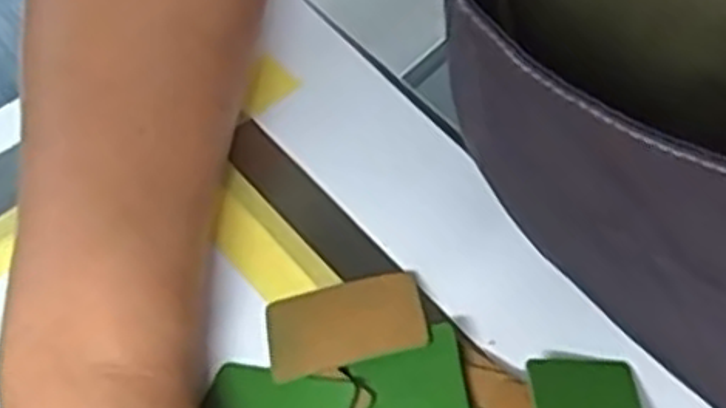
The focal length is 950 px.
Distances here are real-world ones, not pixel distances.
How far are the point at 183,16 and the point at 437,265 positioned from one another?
0.400 ft

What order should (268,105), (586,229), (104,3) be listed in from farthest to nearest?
(268,105) > (104,3) > (586,229)

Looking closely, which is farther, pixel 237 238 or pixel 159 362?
pixel 237 238

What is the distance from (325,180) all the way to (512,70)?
0.164 metres

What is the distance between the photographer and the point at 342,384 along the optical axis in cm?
29.8

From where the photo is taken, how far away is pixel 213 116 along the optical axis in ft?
1.116

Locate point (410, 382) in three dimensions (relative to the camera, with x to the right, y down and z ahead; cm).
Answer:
(1.5, 5.6, 29.7)

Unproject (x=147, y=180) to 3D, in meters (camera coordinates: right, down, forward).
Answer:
(-0.067, -0.007, 0.305)

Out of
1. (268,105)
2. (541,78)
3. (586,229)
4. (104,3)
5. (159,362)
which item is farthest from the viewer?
(268,105)

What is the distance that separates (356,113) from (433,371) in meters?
0.122

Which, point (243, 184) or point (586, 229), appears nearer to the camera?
point (586, 229)

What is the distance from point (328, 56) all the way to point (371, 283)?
10.8 cm

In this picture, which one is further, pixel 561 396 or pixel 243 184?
pixel 243 184

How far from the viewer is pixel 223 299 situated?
333mm

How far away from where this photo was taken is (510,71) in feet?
0.682

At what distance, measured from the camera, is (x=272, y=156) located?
1.220ft

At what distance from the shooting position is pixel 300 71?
386 millimetres

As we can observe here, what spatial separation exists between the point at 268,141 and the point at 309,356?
0.100 metres

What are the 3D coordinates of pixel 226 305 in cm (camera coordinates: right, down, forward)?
(-4.7, 3.5, 33.2)

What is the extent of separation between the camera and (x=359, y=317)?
318 millimetres

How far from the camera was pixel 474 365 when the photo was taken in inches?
11.91

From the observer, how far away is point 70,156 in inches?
12.16

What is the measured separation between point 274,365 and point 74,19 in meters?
0.134
